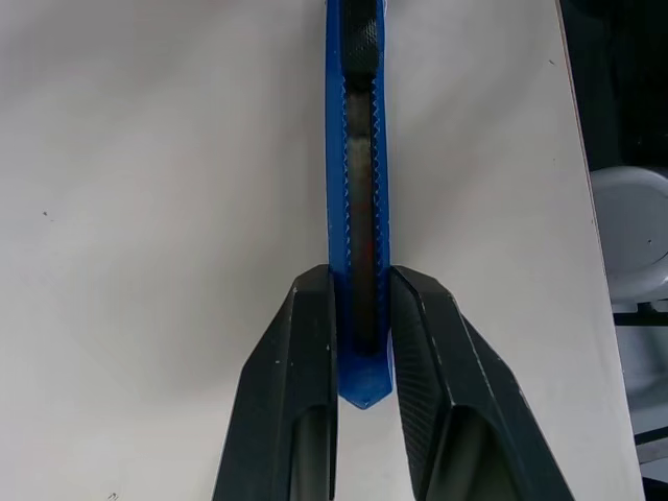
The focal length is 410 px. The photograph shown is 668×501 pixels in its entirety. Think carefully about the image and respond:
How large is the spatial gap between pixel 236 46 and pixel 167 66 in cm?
1.8

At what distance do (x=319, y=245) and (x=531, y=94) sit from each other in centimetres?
7.6

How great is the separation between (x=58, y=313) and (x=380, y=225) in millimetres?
80

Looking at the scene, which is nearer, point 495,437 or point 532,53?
point 495,437

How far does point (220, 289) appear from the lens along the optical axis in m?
0.10

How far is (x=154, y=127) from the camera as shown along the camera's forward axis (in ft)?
0.34

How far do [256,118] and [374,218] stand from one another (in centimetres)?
4.1

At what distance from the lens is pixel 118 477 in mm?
97

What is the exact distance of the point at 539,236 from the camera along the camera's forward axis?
113 mm

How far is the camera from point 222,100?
0.343ft

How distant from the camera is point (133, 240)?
3.98 inches

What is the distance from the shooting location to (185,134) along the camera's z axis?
0.339ft

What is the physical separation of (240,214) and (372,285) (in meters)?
0.04

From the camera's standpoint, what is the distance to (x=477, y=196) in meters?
0.11

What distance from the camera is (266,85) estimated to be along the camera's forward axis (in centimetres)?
10.6

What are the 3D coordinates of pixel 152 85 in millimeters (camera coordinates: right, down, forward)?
(-46, -43, 104)

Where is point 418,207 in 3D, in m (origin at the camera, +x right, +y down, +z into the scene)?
(0.022, -0.012, 0.109)

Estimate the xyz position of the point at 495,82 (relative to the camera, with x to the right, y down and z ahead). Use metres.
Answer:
(0.046, -0.048, 0.116)

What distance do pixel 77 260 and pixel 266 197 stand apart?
0.05m

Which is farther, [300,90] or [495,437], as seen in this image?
[300,90]
